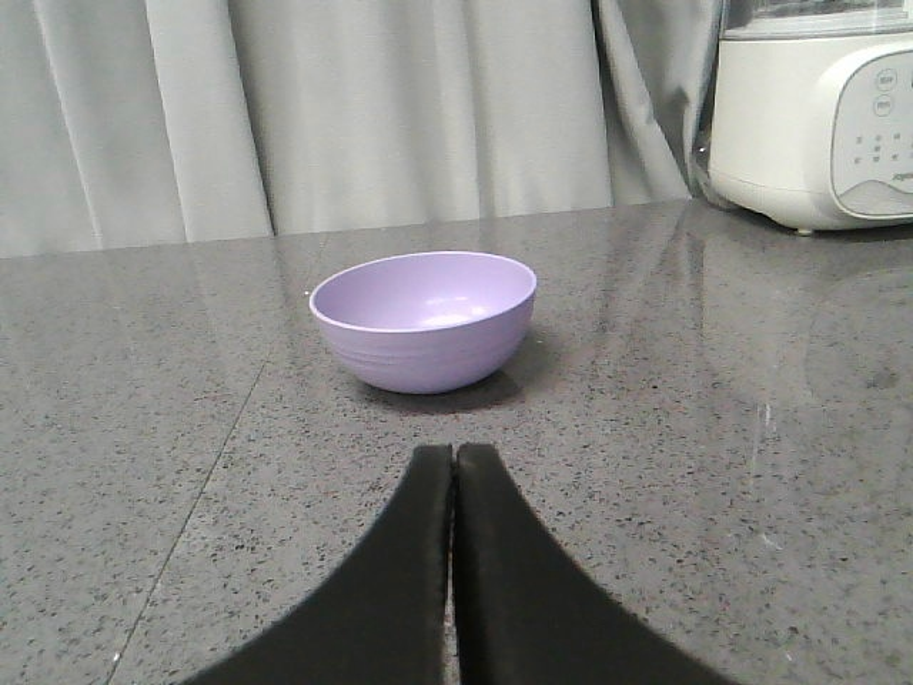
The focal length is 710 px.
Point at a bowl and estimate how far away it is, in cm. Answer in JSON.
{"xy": [451, 334], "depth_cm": 36.0}
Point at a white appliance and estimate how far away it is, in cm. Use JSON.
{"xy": [813, 99], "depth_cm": 57.4}
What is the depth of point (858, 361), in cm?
41.3
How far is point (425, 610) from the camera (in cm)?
7.1
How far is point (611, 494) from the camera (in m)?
0.316
